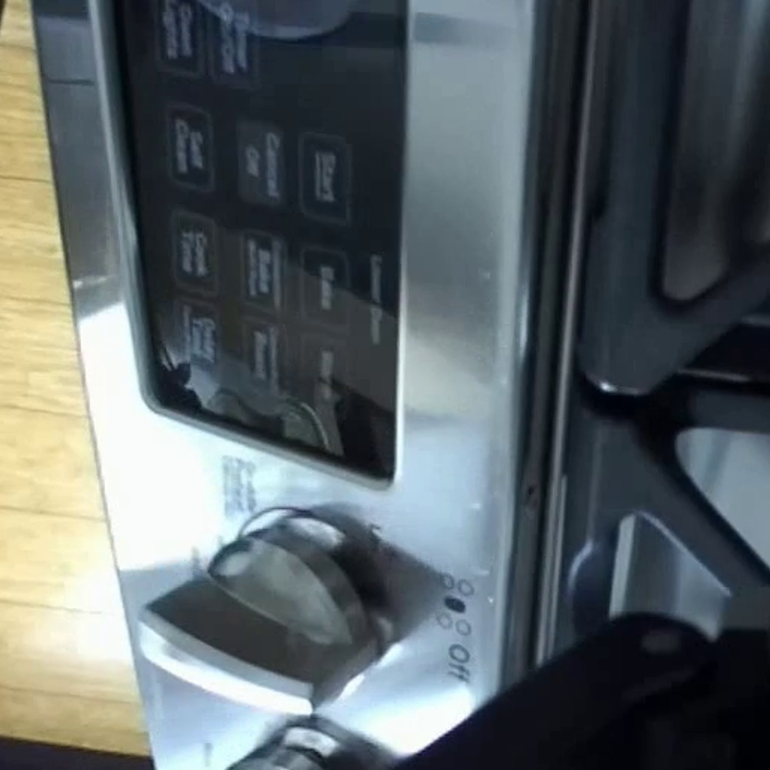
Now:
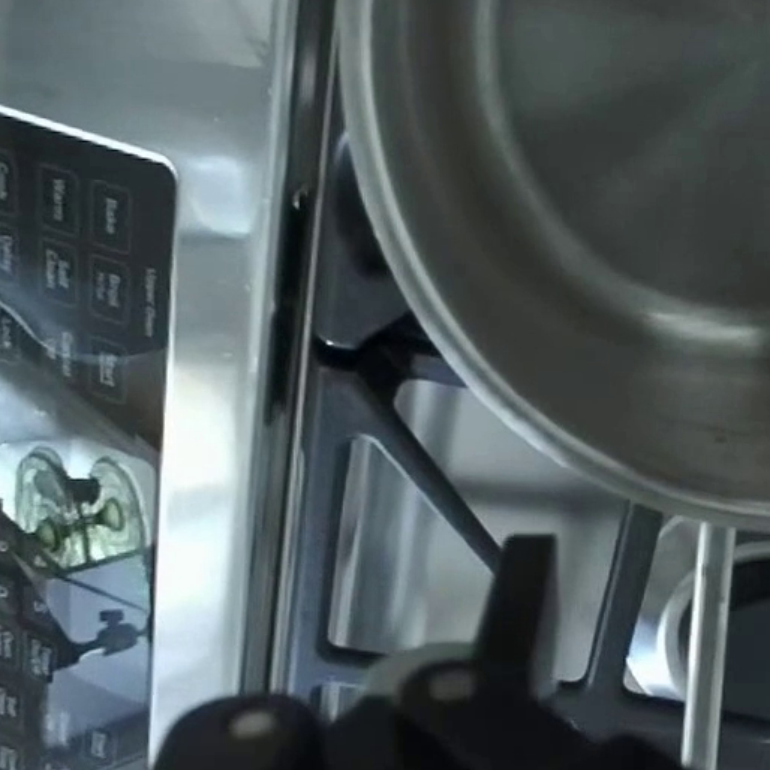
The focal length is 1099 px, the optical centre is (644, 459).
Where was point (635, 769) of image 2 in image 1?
on the gripper
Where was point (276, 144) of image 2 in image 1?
out of view
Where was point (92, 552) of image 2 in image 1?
out of view
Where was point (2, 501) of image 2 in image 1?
out of view
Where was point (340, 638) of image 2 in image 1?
out of view
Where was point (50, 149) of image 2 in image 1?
out of view
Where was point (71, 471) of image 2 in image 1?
out of view
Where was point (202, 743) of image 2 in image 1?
on the gripper
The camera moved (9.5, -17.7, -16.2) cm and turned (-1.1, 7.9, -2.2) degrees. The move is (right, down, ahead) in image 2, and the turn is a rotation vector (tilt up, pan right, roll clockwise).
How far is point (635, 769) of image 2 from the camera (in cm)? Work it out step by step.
Match in image 1: it moves with the camera, so can't triangulate
Depth ≈ 9.4 cm
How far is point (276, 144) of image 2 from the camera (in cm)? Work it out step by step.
Match in image 1: out of view, so can't triangulate
Depth ≈ 30.5 cm
